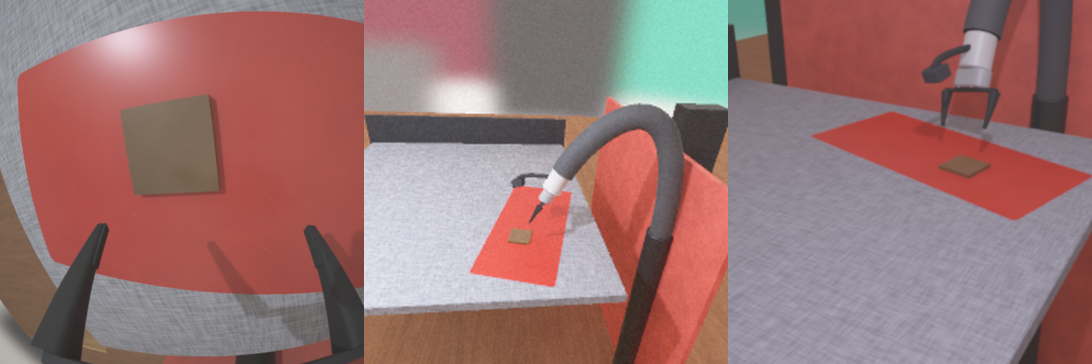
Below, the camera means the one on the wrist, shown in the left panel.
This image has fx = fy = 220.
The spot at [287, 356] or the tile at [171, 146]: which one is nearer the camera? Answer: tile at [171, 146]
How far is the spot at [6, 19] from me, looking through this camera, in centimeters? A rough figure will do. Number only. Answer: 17
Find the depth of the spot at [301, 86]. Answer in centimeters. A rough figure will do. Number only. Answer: 13
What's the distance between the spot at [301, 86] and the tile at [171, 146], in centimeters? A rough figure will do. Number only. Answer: 11
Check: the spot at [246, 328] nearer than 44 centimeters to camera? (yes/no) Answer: yes
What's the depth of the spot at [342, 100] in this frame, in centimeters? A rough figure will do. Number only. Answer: 12
